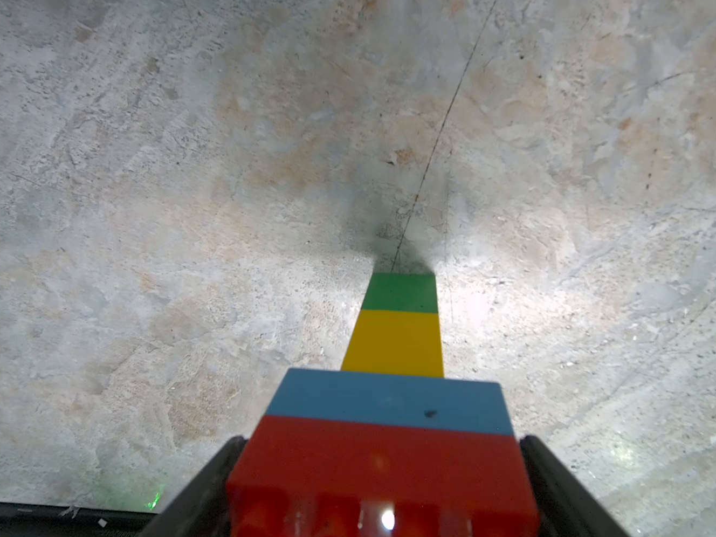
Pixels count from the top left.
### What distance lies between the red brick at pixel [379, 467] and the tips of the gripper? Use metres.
That's about 0.020 m.

